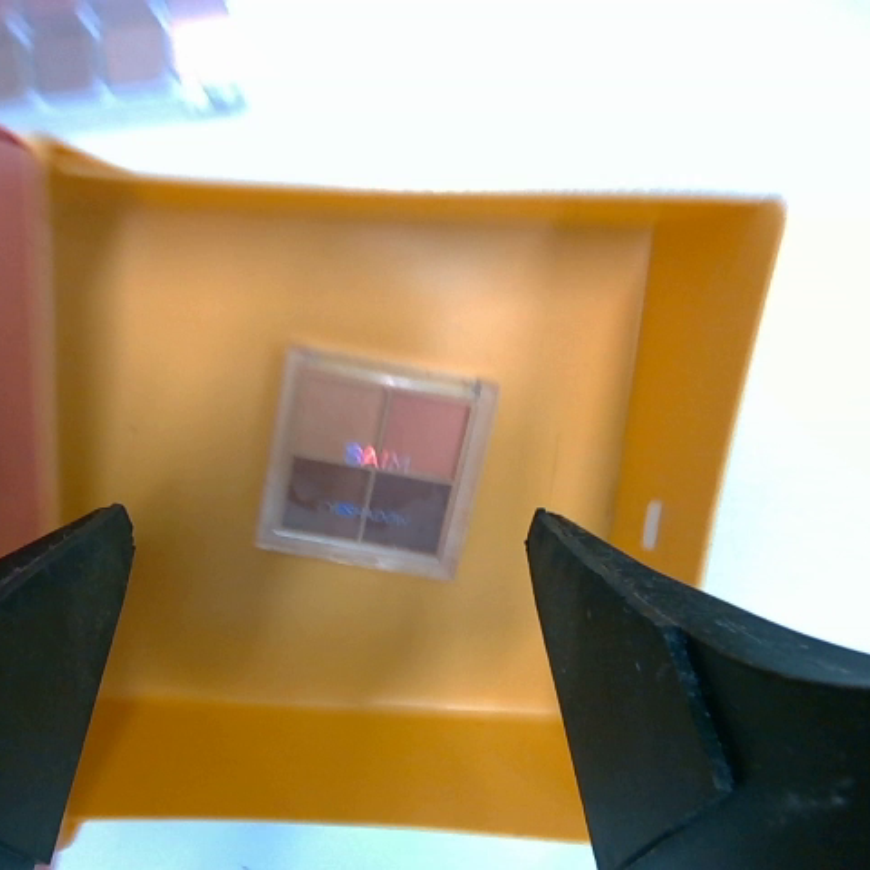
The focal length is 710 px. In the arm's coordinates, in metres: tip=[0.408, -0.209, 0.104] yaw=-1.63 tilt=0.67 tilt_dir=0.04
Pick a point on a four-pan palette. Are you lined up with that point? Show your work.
Four-pan palette: at (377, 463)
Going straight down, the gripper lands at: (359, 435)
Error right in the image ≈ 0.006 m
Error up in the image ≈ -0.010 m
Image right, in the arm's axes = (cos(yaw), sin(yaw)) = (cos(-1.63), sin(-1.63)) = (-0.059, -0.998)
Image up, in the arm's axes = (-sin(yaw), cos(yaw)) = (0.998, -0.059)
Move = error right × image right + error up × image up = 0.006 × (-0.059, -0.998) + (-0.010) × (0.998, -0.059) = (-0.010, -0.005) m
Goal = tip + move = (0.408, -0.209) + (-0.010, -0.005) = (0.398, -0.214) m
Distance to move = √((-0.010)² + (-0.005)²) = 0.011 m
Lined up (within 0.02 m)? 0.011 < 0.02, so yes
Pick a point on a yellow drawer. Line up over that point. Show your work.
Yellow drawer: at (174, 327)
Going straight down, the gripper lands at: (359, 435)
Error right in the image ≈ -0.060 m
Error up in the image ≈ 0.036 m
Image right, in the arm's axes = (cos(yaw), sin(yaw)) = (cos(-1.63), sin(-1.63)) = (-0.059, -0.998)
Image up, in the arm's axes = (-sin(yaw), cos(yaw)) = (0.998, -0.059)
Move = error right × image right + error up × image up = -0.060 × (-0.059, -0.998) + 0.036 × (0.998, -0.059) = (0.039, 0.058) m
Goal = tip + move = (0.408, -0.209) + (0.039, 0.058) = (0.447, -0.151) m
Distance to move = √(0.039² + 0.058²) = 0.070 m
Lined up before the move (within 0.02 m)? 0.070 ≥ 0.02, so no
